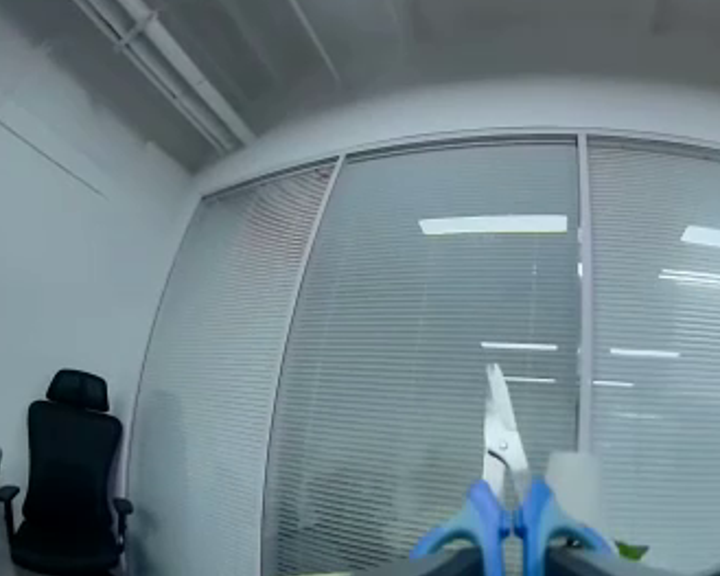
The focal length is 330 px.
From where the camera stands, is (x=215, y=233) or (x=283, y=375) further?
(x=215, y=233)

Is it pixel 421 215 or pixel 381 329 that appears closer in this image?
pixel 381 329

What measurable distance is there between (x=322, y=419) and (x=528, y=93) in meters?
1.698

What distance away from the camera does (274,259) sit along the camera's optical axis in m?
1.622

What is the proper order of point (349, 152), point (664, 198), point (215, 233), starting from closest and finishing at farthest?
point (664, 198) < point (349, 152) < point (215, 233)

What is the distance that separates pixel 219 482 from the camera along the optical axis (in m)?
1.249

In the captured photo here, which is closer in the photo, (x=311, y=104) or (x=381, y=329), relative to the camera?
(x=381, y=329)

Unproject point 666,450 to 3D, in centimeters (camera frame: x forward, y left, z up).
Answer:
(54.3, -79.6, -40.5)

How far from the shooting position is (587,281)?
34.54 inches

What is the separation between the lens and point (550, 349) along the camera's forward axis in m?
0.850

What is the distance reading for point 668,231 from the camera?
0.829 metres

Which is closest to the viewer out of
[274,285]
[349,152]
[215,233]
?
[274,285]

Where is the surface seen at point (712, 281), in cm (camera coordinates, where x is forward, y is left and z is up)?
(67.6, -107.8, 11.1)

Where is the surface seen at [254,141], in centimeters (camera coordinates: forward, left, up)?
(230.5, 70.8, 94.6)

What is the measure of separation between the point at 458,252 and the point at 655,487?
100.2cm

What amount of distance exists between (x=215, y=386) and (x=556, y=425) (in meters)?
1.380

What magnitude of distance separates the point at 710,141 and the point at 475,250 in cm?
116.8

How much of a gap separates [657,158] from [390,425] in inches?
57.30

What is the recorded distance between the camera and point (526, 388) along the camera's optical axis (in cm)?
83.3

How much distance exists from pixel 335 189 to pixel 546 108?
1.018 meters

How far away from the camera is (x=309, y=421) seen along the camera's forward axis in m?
1.150

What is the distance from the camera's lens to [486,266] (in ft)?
3.568

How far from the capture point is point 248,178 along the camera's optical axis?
81.55 inches
